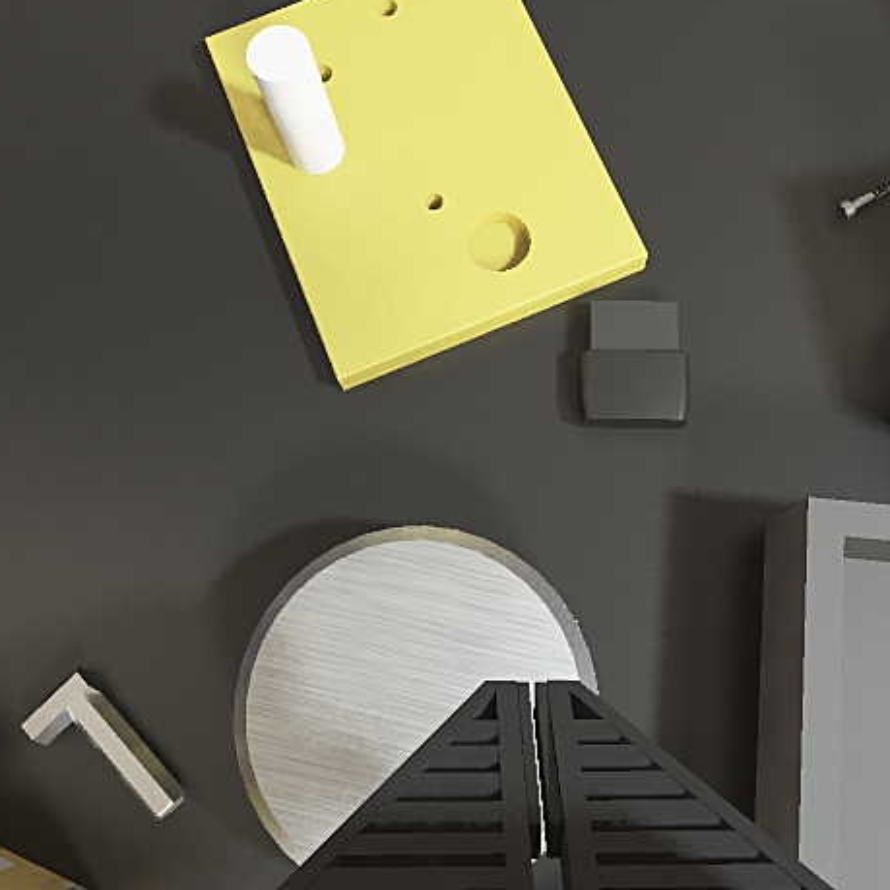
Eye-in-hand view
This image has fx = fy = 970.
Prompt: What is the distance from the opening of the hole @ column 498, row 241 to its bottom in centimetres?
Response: Approx. 0.7 centimetres.

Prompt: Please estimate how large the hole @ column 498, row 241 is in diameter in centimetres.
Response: Approx. 1.9 centimetres.

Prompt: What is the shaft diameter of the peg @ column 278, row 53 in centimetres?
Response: Approx. 1.6 centimetres.

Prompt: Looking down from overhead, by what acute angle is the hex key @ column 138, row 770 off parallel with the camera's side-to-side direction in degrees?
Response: Approx. 45 deg.

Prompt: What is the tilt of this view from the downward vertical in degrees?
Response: Approx. 14 deg.

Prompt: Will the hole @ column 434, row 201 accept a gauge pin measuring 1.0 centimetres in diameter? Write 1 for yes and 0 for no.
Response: 0

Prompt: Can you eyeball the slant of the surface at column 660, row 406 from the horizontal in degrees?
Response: Approx. 3 deg.

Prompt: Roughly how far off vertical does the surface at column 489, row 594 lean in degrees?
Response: Approx. 90 deg.

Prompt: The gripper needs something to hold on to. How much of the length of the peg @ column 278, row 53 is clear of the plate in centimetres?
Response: Approx. 4.6 centimetres.

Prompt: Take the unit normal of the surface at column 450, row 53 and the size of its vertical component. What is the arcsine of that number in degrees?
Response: Approx. 90 deg.

